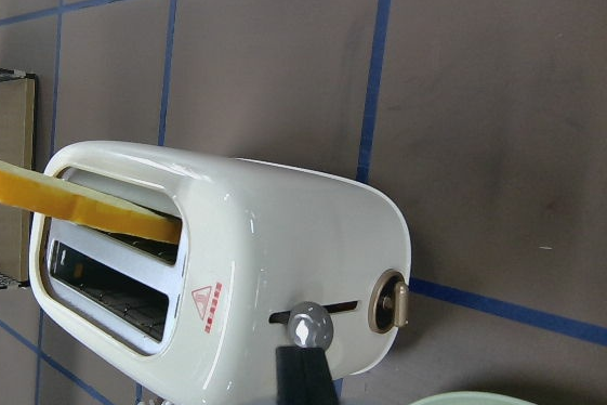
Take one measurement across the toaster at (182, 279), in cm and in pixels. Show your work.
Real span ~ 25.6 cm
Edge pixels: (30, 257), (406, 313)
Span in the image = sqrt((406 - 30)**2 + (313 - 257)**2) = 380 px
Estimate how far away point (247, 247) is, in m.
0.224
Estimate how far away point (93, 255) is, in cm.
31.3
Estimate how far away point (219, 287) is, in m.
0.231
